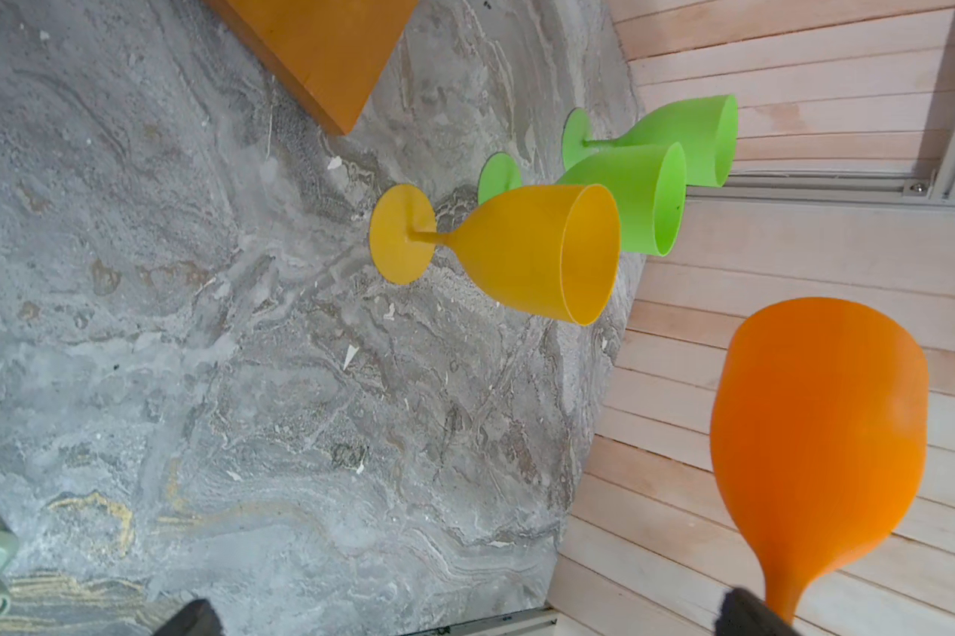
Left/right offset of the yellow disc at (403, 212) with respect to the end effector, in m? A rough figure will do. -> Left 0.05 meters
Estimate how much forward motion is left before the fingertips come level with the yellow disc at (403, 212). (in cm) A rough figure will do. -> 33 centimeters
